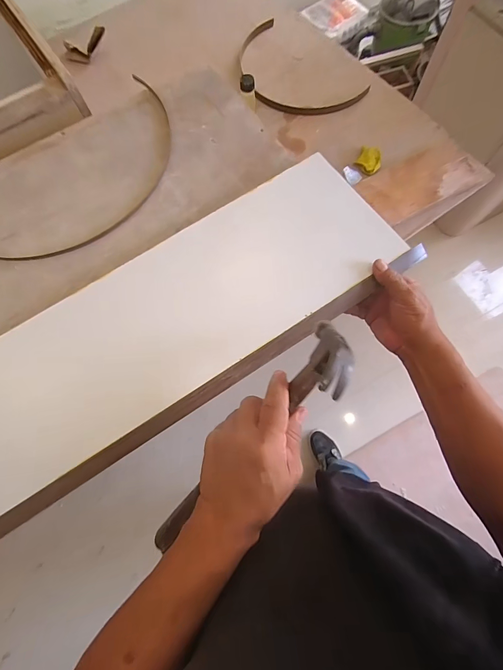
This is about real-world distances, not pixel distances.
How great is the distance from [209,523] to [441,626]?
0.606 feet

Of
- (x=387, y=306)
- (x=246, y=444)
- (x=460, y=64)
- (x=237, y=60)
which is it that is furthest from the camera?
(x=460, y=64)

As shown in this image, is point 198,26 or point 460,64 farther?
point 460,64

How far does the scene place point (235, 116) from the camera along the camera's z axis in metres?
0.543

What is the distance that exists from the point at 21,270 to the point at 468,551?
2.001ft

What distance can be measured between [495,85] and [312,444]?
57.54 inches

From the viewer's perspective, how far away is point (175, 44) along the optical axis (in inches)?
39.12

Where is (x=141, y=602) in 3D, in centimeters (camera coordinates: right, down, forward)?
(-10.1, 24.5, 29.1)

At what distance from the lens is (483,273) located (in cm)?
149.8

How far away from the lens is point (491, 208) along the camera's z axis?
4.817ft

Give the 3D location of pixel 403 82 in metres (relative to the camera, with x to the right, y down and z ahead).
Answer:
(0.882, -1.461, 1.845)

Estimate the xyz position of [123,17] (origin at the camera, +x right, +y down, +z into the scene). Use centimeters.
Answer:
(-37.6, -93.2, 93.4)

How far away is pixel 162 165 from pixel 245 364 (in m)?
0.365

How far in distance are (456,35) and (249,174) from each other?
51.17 inches

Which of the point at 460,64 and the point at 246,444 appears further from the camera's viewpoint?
the point at 460,64

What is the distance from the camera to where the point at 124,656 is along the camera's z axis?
0.872ft

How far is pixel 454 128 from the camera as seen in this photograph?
1324 millimetres

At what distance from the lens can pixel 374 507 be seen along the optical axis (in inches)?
11.00

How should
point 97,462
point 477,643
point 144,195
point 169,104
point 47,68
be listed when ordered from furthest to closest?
point 47,68 → point 169,104 → point 144,195 → point 97,462 → point 477,643

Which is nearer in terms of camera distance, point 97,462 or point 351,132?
point 97,462

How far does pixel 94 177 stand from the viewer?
0.524 meters

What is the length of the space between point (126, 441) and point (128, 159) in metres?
0.449

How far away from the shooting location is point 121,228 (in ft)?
1.620
